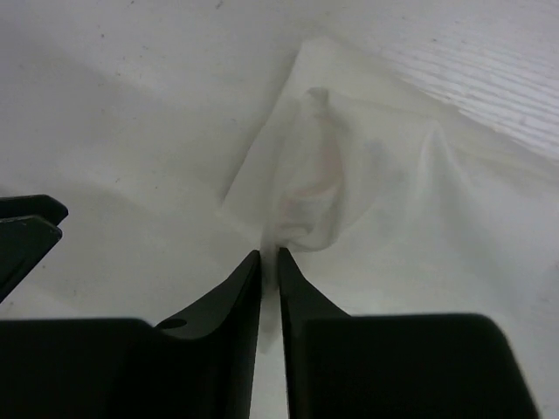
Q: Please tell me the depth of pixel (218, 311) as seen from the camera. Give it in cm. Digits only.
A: 8.4
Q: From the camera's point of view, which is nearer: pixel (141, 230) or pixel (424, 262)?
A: pixel (424, 262)
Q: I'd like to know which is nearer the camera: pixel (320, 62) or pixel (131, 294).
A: pixel (320, 62)
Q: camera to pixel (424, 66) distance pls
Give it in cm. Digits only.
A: 17.6
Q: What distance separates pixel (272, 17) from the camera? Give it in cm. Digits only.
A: 18.7
